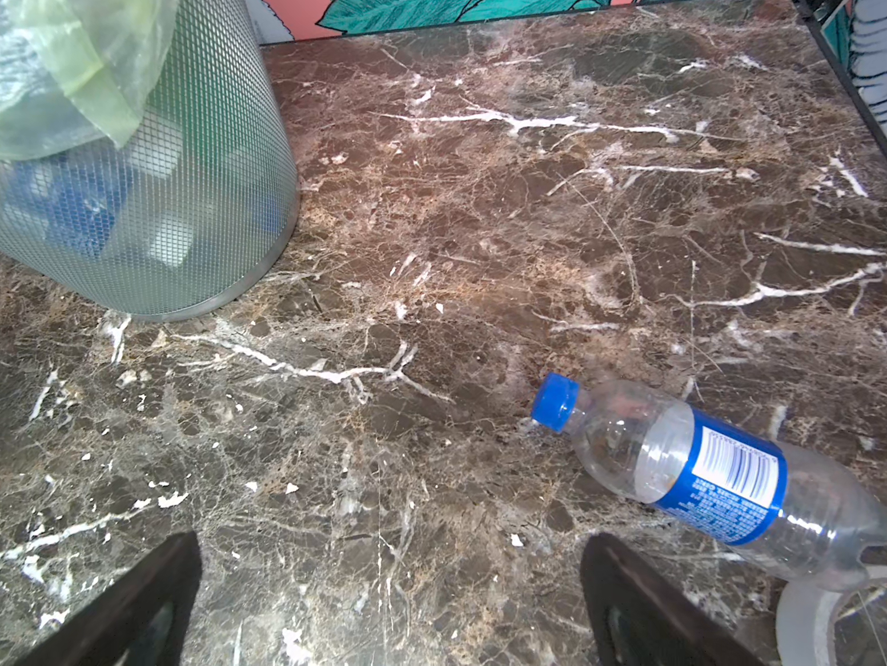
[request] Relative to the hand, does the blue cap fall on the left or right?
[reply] right
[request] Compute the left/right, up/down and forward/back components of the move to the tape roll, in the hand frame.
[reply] 21.8 centimeters right, 11.6 centimeters down, 5.3 centimeters forward
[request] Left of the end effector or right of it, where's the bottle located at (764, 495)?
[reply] right
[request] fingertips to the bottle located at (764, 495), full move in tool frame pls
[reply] 18.0 centimeters right, 5.7 centimeters down, 6.7 centimeters forward
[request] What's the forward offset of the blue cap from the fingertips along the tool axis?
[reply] 11.9 centimeters
